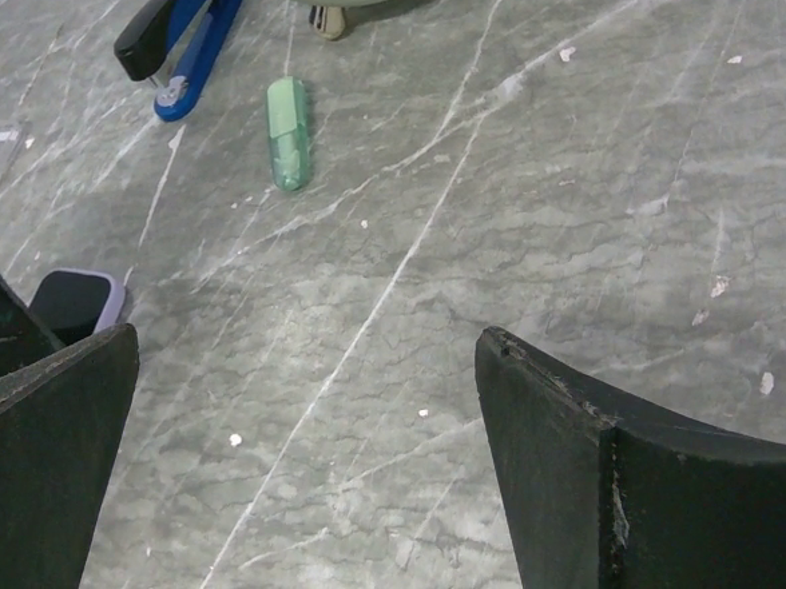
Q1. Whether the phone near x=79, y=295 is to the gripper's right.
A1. No

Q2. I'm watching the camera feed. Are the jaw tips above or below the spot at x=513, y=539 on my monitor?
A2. The jaw tips appear above the spot at x=513, y=539 in the picture.

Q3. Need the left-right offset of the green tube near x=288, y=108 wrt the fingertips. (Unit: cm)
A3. Best guess: 2.1 centimetres to the left.

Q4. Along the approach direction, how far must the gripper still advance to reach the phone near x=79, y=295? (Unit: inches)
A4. That'd be 5.6 inches.

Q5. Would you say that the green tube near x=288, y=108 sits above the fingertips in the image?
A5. Yes.

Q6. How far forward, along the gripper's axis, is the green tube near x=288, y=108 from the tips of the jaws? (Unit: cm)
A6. About 22.8 centimetres.

